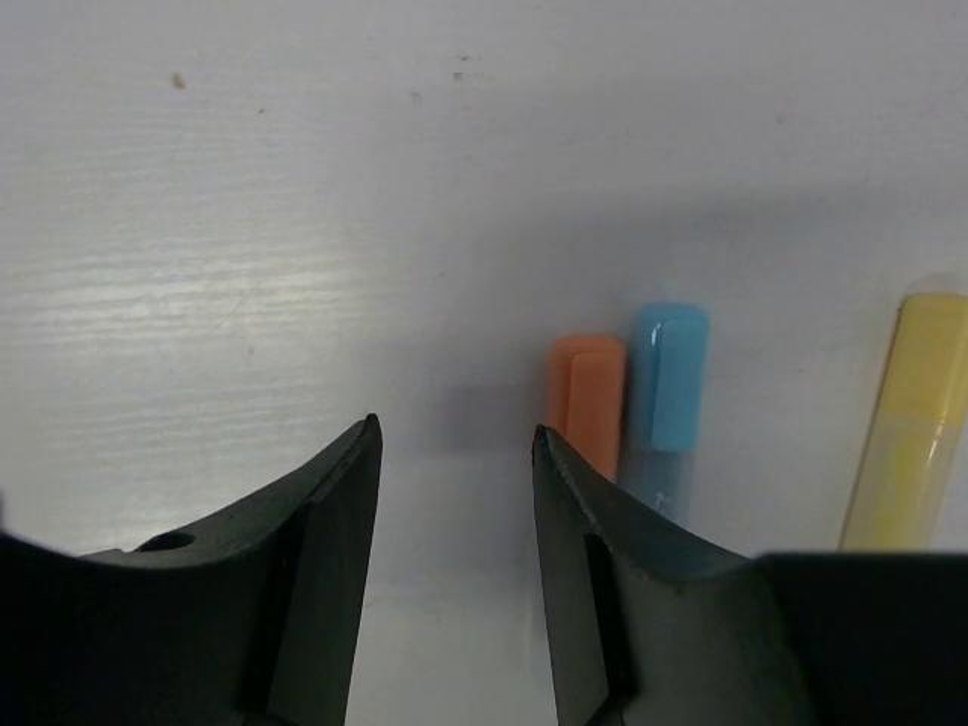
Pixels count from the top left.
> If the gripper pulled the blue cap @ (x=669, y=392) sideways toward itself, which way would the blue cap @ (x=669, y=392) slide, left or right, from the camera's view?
Left.
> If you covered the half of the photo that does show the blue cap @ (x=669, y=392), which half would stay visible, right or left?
Left.
